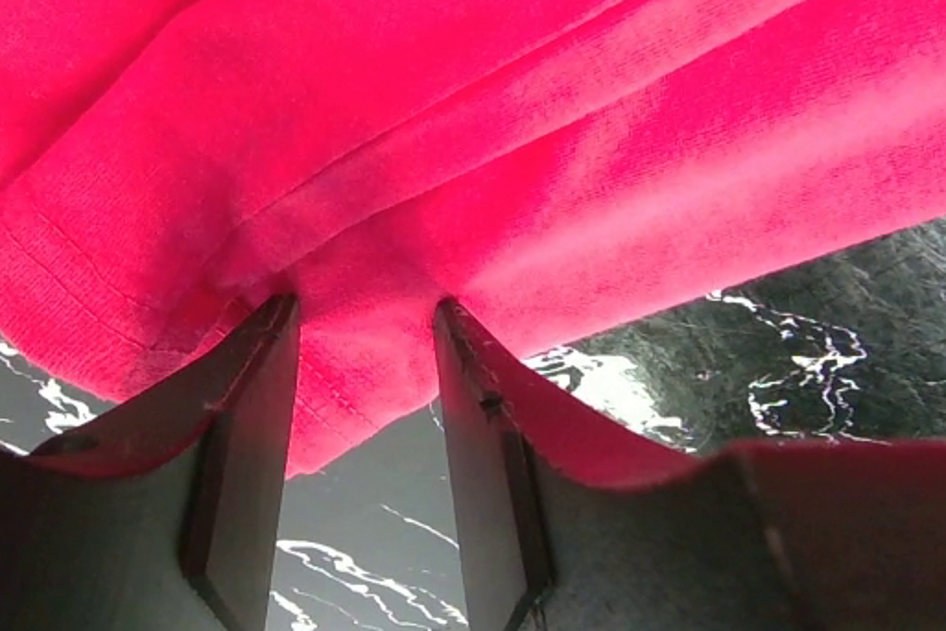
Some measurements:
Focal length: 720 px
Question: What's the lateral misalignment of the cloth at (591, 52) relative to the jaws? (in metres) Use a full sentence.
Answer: Lining my fingers up with the cloth at (591, 52) takes a sideways move of 0.034 metres to the right.

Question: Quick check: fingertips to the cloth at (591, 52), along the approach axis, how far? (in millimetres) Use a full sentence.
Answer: The cloth at (591, 52) lies ahead of the gripper tips, along the gripper axis, by 8 millimetres.

